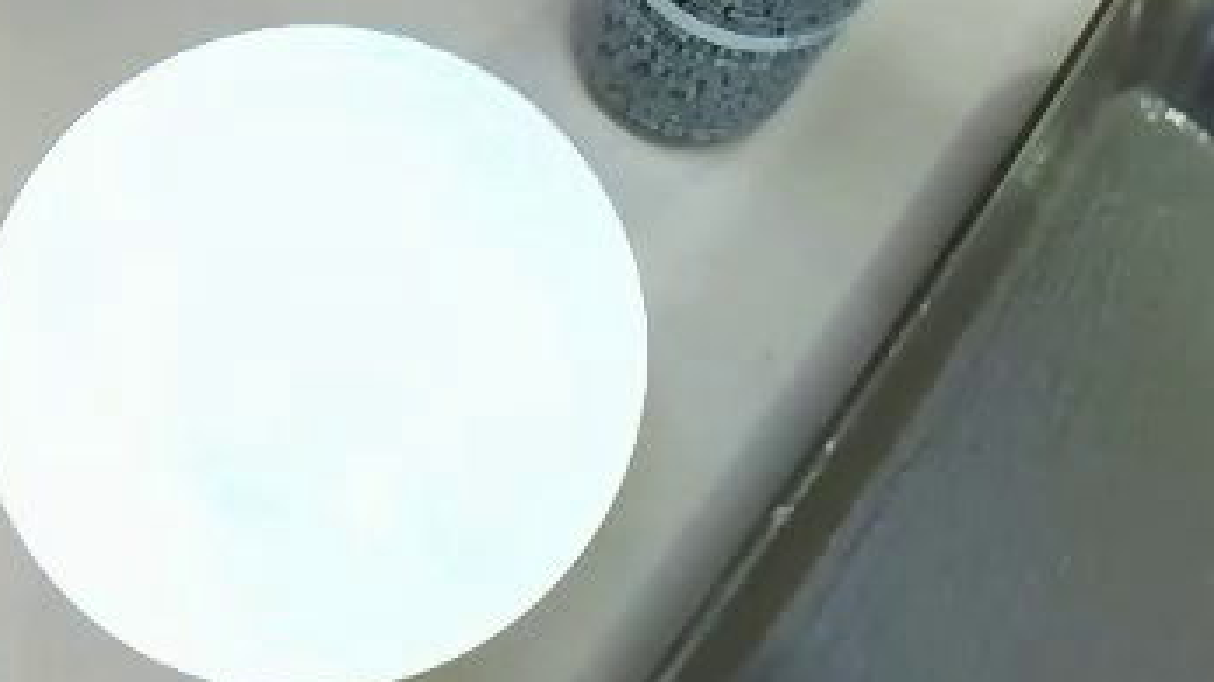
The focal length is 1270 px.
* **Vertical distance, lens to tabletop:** 0.25 m.
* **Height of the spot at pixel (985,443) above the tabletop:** 0.00 m.
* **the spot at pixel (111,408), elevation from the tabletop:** 0.05 m.
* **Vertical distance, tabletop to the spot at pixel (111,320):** 0.05 m.
